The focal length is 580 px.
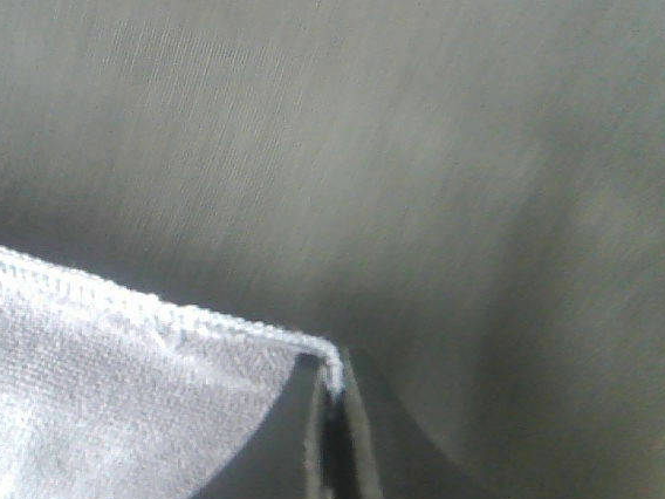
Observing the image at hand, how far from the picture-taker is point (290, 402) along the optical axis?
9.4 cm

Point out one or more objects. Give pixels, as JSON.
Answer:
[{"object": "towel", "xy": [84, 391]}]

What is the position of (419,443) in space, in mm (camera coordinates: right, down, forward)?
(12, 28, 84)

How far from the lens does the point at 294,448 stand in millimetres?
81

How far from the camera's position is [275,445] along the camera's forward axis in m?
0.081

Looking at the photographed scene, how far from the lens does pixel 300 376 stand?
0.338 feet

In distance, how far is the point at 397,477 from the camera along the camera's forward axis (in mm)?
74

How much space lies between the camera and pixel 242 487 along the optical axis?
71 mm

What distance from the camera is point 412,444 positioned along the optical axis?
83 millimetres

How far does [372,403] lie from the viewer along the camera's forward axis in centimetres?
9.4
